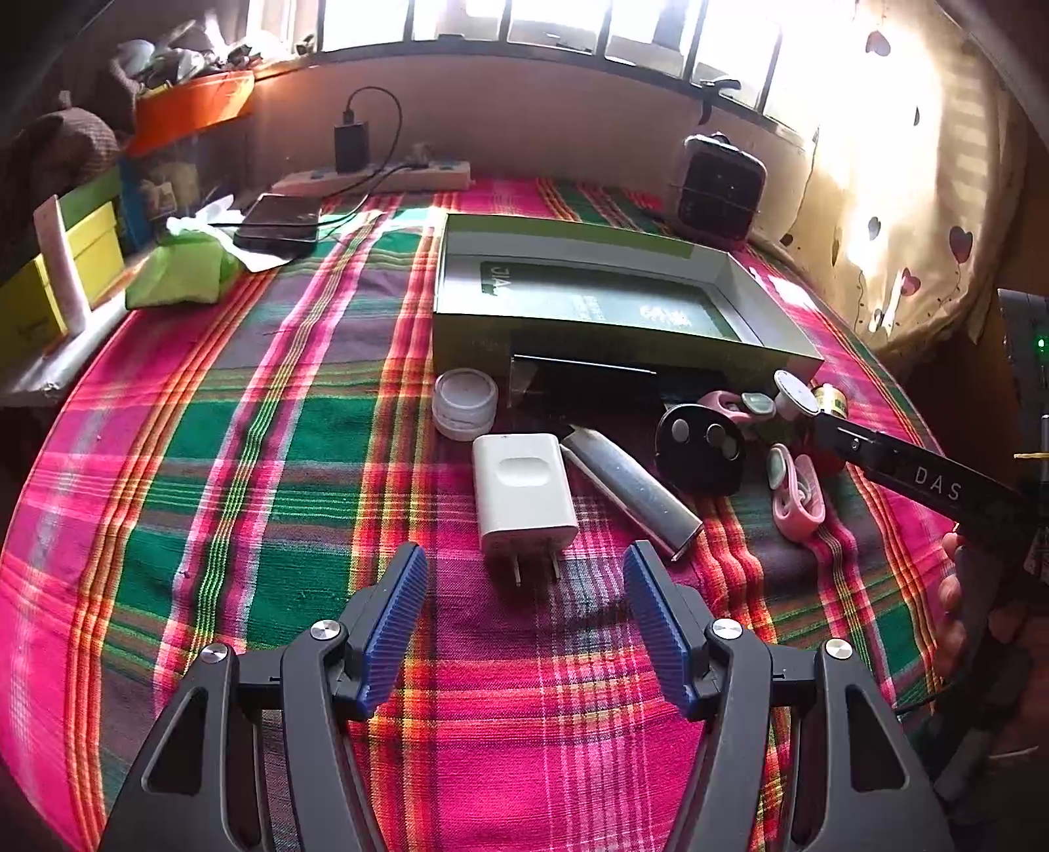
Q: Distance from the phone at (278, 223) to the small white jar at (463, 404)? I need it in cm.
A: 27.0
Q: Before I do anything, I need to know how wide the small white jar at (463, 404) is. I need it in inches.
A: 1.1
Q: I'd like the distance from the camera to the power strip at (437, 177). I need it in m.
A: 0.400
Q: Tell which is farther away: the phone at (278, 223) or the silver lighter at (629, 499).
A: phone
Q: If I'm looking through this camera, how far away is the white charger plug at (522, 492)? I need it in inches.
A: 5.3
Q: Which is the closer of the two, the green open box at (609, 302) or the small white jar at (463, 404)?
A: small white jar
